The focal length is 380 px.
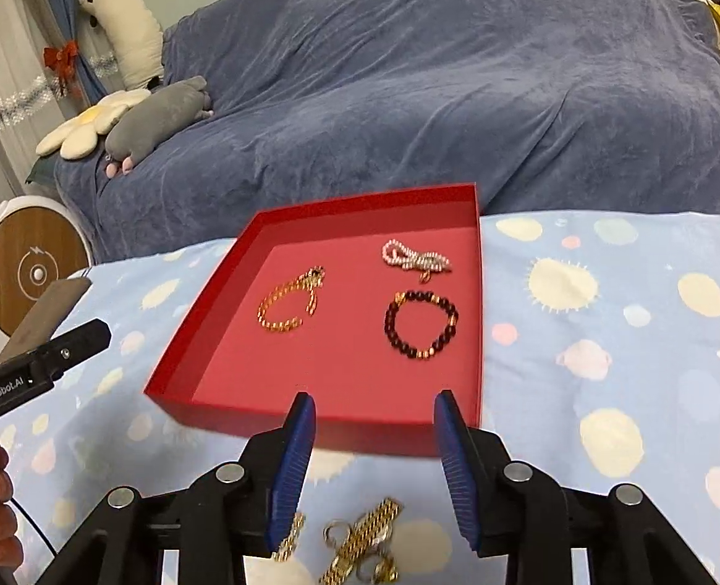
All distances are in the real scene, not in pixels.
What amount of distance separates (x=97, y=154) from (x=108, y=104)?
245 millimetres

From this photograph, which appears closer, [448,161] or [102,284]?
[102,284]

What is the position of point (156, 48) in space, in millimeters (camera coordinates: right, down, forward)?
(-973, -1156, 1334)

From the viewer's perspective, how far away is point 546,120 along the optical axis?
651 millimetres

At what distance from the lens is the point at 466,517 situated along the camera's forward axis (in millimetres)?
73

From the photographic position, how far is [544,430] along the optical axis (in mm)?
205

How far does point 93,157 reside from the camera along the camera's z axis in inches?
41.18

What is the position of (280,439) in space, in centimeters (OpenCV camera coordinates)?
(-2.1, 3.8, 9.2)

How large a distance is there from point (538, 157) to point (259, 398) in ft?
2.284

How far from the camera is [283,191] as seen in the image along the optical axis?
87.4 cm

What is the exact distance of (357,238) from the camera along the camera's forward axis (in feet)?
1.316

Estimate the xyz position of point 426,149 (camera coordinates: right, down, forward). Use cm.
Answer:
(13.5, -29.7, 74.3)

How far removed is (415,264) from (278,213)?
0.167 m

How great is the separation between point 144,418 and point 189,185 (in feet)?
2.621

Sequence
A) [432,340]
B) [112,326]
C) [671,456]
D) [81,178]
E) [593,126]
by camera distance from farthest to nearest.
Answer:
[81,178]
[593,126]
[112,326]
[432,340]
[671,456]

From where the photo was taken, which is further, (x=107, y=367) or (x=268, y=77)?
(x=268, y=77)

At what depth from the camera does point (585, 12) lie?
768 mm

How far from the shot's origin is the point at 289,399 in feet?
0.903

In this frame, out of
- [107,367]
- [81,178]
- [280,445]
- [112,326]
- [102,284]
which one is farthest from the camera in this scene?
[81,178]

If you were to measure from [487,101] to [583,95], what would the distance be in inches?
8.58

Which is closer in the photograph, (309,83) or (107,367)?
(107,367)

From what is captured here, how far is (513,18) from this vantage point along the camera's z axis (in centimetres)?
83.8

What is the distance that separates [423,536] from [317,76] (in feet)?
3.915
